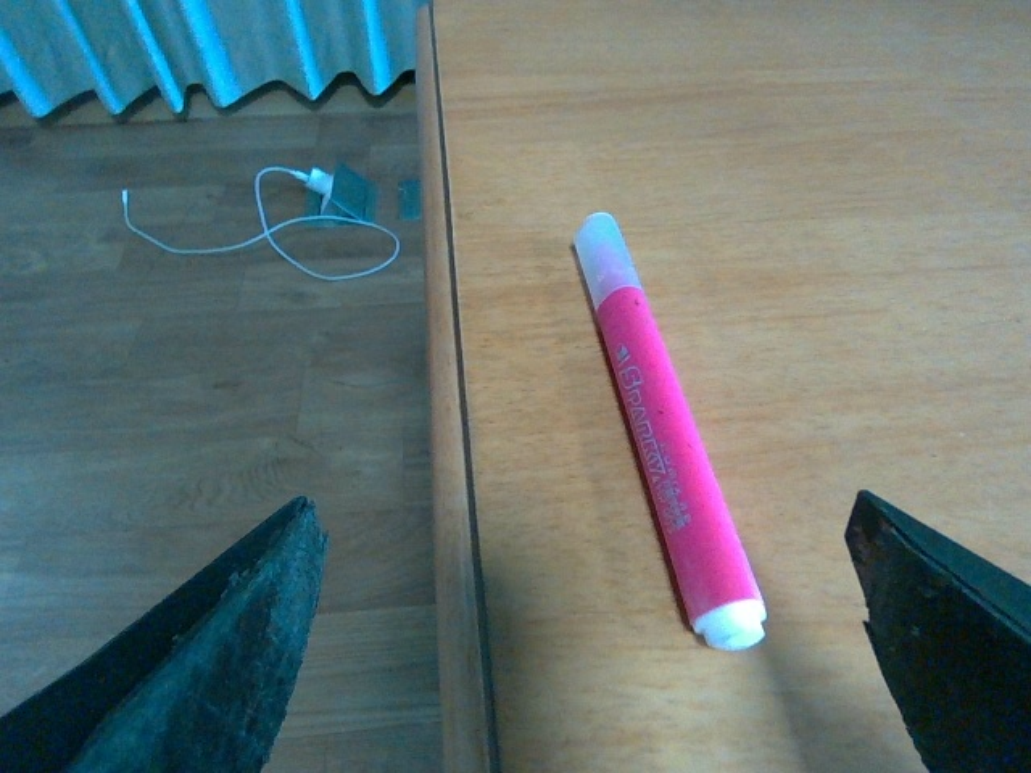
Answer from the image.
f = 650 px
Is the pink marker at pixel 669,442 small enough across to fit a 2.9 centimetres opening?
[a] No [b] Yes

b

